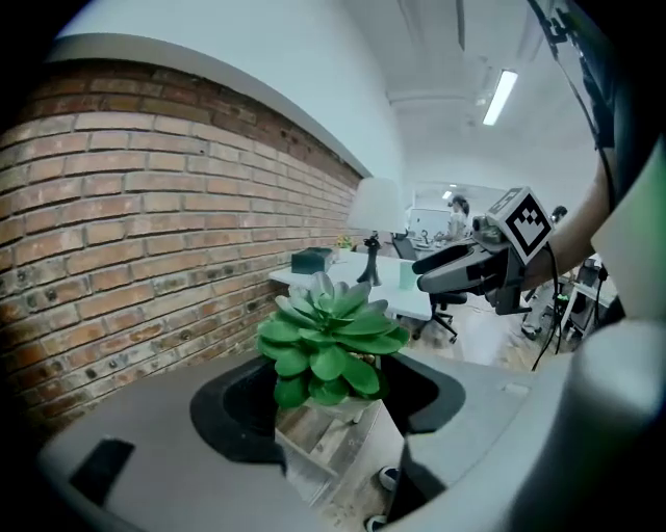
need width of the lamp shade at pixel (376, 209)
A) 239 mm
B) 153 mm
B) 153 mm
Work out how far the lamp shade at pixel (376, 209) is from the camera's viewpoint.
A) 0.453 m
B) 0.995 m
A) 0.453 m
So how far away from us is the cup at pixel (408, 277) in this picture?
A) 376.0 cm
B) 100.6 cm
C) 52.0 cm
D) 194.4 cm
C) 52.0 cm
